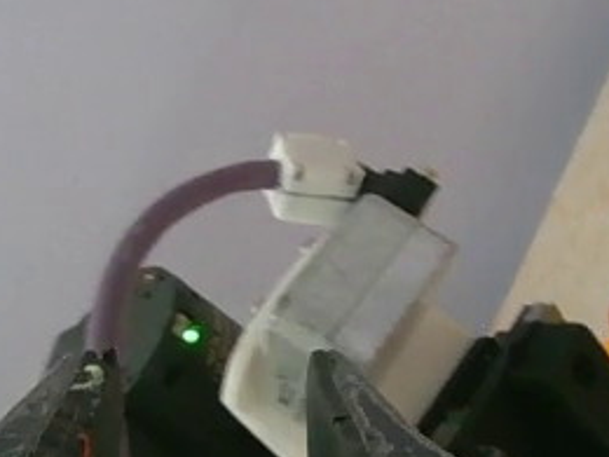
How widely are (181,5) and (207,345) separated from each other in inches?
20.24

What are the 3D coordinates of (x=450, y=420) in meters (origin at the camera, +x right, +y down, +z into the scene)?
(0.034, 0.045, 0.242)

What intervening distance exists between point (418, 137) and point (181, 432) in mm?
547

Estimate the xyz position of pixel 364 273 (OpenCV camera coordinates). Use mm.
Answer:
(12, 9, 210)

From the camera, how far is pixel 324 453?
12.4 centimetres

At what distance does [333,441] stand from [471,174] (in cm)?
70.5

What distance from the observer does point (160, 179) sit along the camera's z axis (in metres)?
0.765

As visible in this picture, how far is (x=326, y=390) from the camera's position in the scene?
0.416 feet

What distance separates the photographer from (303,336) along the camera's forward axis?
0.202m

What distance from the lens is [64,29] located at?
2.415ft

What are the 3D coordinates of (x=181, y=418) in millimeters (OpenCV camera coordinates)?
(-34, 51, 273)

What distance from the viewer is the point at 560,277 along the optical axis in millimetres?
702

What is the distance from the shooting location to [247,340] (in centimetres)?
21.1

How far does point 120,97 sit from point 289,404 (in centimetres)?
56.9

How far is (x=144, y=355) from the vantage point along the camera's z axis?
26.7 cm

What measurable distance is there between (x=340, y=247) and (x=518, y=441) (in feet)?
0.231

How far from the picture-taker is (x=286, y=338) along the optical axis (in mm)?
204

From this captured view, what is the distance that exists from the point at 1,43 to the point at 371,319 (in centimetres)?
59.7
